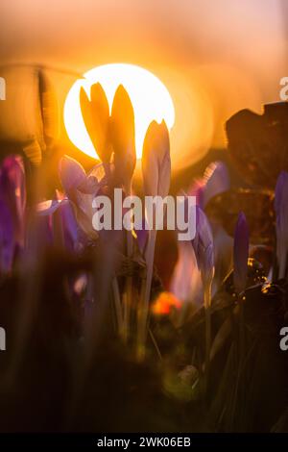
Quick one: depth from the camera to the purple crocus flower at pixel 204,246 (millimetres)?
Approx. 419 mm.

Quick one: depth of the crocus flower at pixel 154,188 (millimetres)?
Approx. 407 mm.

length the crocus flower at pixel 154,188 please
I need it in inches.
Approx. 4.0 in.

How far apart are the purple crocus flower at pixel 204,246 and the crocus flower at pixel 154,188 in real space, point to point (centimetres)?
Approx. 3.6 cm.

